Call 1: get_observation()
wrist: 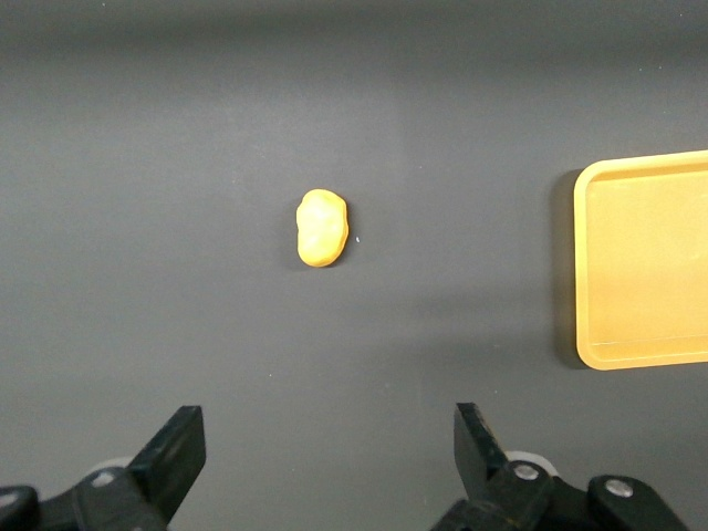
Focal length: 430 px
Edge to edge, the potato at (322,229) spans 6.2 cm.
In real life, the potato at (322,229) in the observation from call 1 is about 9.4 cm long.
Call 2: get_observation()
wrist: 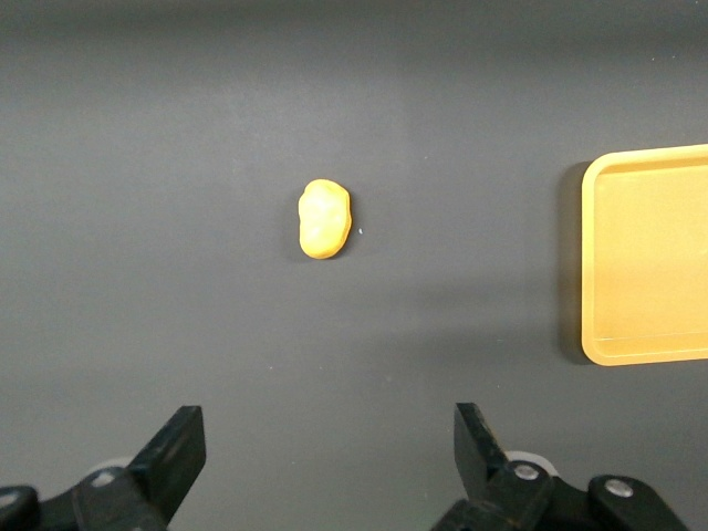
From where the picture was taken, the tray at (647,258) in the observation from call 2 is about 53.5 cm away.
